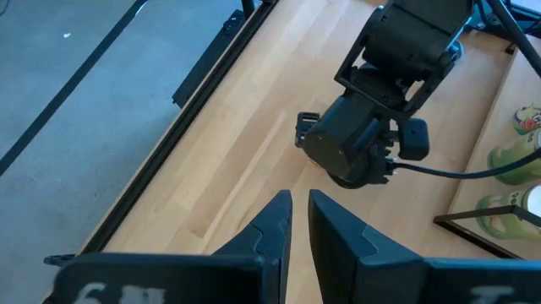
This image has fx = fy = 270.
### What's the distance from the claw tips to the can at x=505, y=227? Give it in m. Roughly is fine.
Around 0.42 m

